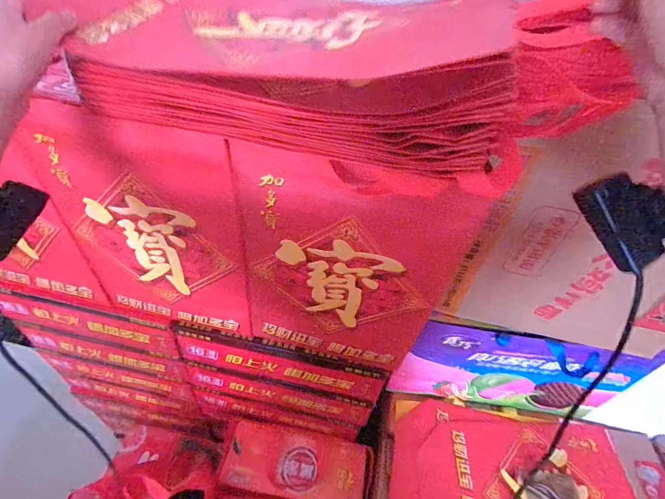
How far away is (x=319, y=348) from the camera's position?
63.4 centimetres

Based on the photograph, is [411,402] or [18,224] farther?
[411,402]

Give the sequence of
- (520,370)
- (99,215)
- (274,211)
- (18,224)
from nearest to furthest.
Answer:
1. (18,224)
2. (274,211)
3. (99,215)
4. (520,370)

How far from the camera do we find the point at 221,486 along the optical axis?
0.791 m

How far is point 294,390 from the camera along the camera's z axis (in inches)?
30.10

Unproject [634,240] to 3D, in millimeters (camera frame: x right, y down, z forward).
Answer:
(211, -6, 251)

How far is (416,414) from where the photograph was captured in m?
0.828

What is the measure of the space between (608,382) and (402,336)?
531mm

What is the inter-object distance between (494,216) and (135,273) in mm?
565

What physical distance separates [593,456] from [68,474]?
6.217 feet

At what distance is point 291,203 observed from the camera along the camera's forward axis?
1.376ft

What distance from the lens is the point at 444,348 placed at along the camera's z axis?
0.703 meters

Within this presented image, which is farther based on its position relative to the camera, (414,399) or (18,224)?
(414,399)

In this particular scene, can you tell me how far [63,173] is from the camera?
460 millimetres

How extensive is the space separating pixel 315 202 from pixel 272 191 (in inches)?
1.96

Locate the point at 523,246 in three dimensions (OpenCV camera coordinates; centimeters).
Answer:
(27.4, -0.4, 51.7)

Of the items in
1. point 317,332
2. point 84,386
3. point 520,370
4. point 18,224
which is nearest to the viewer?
point 18,224

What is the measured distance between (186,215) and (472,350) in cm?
57.4

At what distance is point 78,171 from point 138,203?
8.0 cm

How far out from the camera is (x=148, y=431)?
3.563 feet

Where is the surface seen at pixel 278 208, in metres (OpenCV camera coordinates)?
(-0.064, -0.048, 0.427)

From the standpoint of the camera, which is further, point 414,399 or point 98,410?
point 98,410

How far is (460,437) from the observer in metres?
0.792
